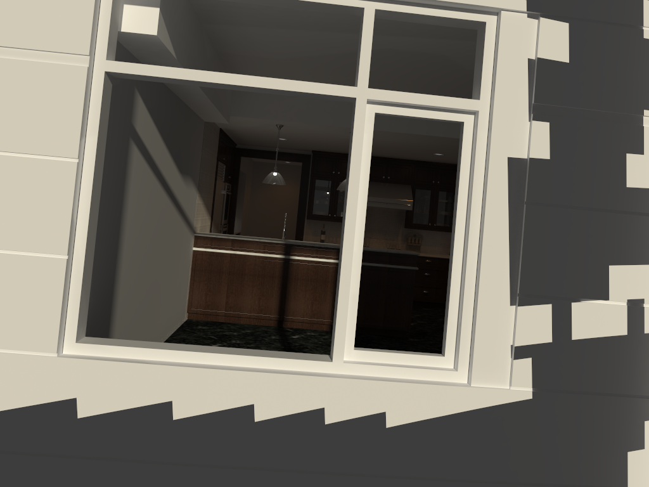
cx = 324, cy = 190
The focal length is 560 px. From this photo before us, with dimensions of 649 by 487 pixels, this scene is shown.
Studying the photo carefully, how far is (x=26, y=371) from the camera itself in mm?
3036

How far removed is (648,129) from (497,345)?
5.14 feet

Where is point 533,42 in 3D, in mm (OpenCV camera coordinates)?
(1236, -878, 3312)

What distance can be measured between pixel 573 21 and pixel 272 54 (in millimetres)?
2974

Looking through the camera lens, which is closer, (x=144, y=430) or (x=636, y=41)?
(x=144, y=430)

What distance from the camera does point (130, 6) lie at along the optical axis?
3432 millimetres

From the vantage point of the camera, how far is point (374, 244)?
1043 centimetres

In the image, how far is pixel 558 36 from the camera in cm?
330

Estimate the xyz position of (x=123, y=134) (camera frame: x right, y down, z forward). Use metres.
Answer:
(-1.41, -0.39, 3.93)

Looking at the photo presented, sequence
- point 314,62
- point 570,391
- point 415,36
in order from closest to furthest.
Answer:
point 570,391 < point 415,36 < point 314,62

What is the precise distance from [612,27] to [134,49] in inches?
120

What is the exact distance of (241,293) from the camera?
7025 millimetres

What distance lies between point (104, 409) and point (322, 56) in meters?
3.63

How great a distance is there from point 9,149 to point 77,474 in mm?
1807

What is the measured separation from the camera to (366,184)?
10.9ft

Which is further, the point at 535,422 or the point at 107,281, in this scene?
the point at 107,281

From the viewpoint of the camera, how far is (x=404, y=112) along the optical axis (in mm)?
3360

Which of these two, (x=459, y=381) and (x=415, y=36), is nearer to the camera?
(x=459, y=381)

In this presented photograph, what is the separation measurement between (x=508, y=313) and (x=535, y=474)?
3.05 ft

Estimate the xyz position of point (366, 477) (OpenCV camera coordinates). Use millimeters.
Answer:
(236, 1607, 3133)

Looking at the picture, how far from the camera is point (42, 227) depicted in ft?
10.0

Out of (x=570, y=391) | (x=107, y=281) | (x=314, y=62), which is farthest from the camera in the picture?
(x=314, y=62)

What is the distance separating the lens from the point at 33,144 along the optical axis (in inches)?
121
